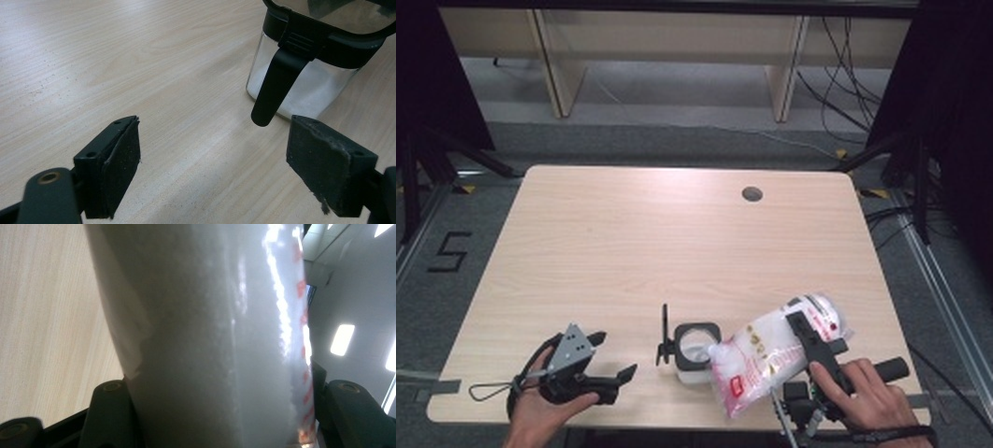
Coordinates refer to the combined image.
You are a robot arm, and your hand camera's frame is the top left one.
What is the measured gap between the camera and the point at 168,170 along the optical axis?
152 millimetres

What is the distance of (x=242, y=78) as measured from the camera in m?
0.22

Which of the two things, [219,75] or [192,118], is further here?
[219,75]

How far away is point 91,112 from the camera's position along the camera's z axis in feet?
0.59

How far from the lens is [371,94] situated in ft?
0.69

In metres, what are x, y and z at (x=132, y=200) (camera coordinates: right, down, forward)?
(-0.044, 0.061, 0.137)

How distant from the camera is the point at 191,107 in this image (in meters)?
0.19

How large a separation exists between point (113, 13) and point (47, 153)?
0.763ft

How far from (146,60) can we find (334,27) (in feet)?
0.59

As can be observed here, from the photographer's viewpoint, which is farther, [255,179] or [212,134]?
[212,134]

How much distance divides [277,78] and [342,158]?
76mm

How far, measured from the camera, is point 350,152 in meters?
0.06

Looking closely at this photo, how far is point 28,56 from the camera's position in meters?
0.23

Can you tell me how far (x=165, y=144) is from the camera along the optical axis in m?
0.17

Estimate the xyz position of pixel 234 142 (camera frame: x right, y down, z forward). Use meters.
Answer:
(0.032, 0.026, 0.170)

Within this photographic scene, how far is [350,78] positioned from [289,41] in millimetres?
59

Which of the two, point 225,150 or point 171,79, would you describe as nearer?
point 225,150
